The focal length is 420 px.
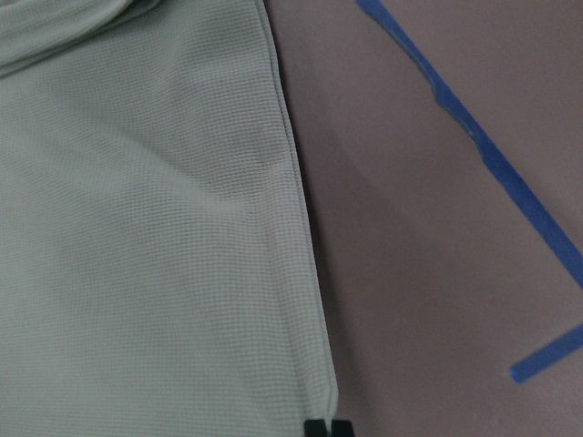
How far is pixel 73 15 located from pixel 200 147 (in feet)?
0.384

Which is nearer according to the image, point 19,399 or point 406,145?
point 406,145

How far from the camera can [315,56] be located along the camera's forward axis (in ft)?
0.763

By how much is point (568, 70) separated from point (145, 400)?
29.2 centimetres

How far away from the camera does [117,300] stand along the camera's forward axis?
254 mm

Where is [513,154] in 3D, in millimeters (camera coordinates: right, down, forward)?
(113, -32, 216)

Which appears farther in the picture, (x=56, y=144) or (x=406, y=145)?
(x=56, y=144)

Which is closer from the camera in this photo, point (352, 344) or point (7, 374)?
point (352, 344)

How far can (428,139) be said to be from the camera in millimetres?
223

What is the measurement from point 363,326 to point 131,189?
0.154 m

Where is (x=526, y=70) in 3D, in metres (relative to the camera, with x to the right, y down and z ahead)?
(0.119, -0.075, 0.214)

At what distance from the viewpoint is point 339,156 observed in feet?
0.761

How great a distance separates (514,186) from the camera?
21.7 centimetres

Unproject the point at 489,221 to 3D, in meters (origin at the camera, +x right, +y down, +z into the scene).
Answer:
(0.102, 0.002, 0.219)

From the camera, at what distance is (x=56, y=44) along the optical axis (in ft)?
0.851

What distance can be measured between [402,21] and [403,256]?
0.412 ft

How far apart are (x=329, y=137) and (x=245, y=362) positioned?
0.129 metres

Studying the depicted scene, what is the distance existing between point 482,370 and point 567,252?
7.5cm

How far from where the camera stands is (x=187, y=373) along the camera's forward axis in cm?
24.0

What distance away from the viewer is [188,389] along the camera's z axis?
23.9 cm

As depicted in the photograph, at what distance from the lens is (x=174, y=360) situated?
24.3cm
